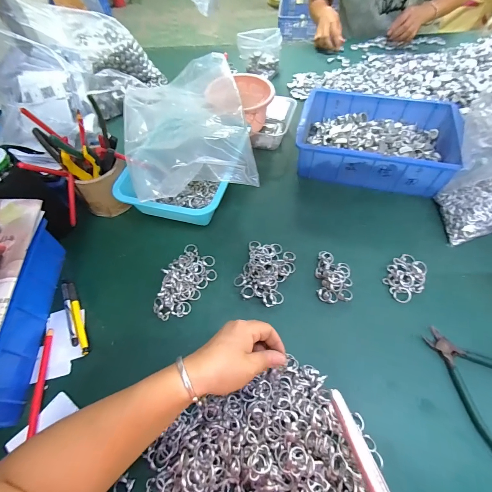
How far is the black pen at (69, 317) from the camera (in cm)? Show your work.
Edge pixels: (65, 282), (73, 346)
True span parallel to the image plane: about 10.1 cm
Span in the image = sqrt((73 - 65)^2 + (346 - 282)^2) = 64 px
Focal length: about 280 px
Depth = focal length * true span / span in the image = 280 * 10.1 / 64 = 44.2 cm
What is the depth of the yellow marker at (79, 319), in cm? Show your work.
Edge pixels: (70, 283), (85, 355)
True span parallel to the image plane: about 11.4 cm
Span in the image = sqrt((85 - 70)^2 + (355 - 283)^2) = 74 px
Depth = focal length * true span / span in the image = 280 * 11.4 / 74 = 43.1 cm
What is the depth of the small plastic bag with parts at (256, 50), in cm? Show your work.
Edge pixels: (269, 28), (269, 80)
True span parallel to the image plane: about 14.6 cm
Span in the image = 80 - 28 = 52 px
Depth = focal length * true span / span in the image = 280 * 14.6 / 52 = 78.6 cm
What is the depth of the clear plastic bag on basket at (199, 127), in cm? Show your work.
Edge pixels: (212, 52), (241, 184)
True span parallel to the image plane: about 25.0 cm
Span in the image = sqrt((241 - 212)^2 + (184 - 52)^2) = 135 px
Depth = focal length * true span / span in the image = 280 * 25.0 / 135 = 51.9 cm
